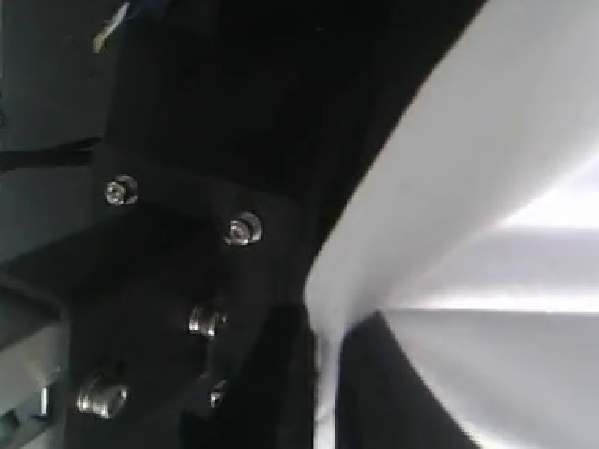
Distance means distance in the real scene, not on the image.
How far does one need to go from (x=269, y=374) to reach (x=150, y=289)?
10.4cm

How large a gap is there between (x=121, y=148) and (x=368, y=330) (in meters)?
0.126

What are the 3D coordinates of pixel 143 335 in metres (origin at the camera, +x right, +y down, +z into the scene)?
(-0.038, 0.027, 0.197)

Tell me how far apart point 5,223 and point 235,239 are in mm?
177

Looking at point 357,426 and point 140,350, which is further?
point 140,350

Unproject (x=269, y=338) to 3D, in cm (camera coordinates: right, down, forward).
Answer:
(-0.4, 1.5, 10.6)

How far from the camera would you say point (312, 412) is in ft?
0.316

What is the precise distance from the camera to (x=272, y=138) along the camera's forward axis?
21.5 cm

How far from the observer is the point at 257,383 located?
9.3 cm

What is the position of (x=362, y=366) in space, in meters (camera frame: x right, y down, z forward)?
(0.008, 0.017, 0.097)

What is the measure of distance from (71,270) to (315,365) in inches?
3.96

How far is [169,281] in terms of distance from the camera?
0.199 metres

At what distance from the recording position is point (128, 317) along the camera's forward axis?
0.624ft

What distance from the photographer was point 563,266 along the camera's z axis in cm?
15.7

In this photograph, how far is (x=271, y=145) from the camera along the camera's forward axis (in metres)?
0.213

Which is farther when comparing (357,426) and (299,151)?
(299,151)

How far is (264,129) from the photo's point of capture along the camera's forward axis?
0.714 feet

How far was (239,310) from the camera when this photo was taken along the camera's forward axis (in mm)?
216

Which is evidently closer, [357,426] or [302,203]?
[357,426]

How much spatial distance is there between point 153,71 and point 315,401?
6.25 inches

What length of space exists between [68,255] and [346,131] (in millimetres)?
84
